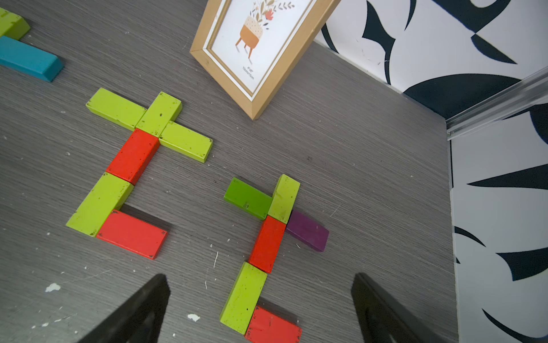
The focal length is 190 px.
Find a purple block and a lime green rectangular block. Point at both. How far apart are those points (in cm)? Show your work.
Purple block: at (303, 227), depth ≈ 25.5 cm
Lime green rectangular block: at (111, 106), depth ≈ 24.0 cm
Difference across the image ≈ 28.4 cm
Depth difference = 25.5 - 24.0 = 1.5 cm
Straight-line distance = √(difference across the image² + depth difference²) = √(28.4² + 1.5²) = 28.4 cm
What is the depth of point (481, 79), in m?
0.378
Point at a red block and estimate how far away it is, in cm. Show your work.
Position in the image: (124, 231)
Edge pixels: (104, 223), (161, 245)
Size in the image = √((161 - 104)² + (245 - 223)²) = 61 px
Actual size ≈ 6.1 cm
Depth = focal length × actual size / size in the image = 190 × 6.1 / 61 = 19.0 cm
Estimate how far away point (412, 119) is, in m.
0.409
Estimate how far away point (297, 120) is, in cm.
32.5
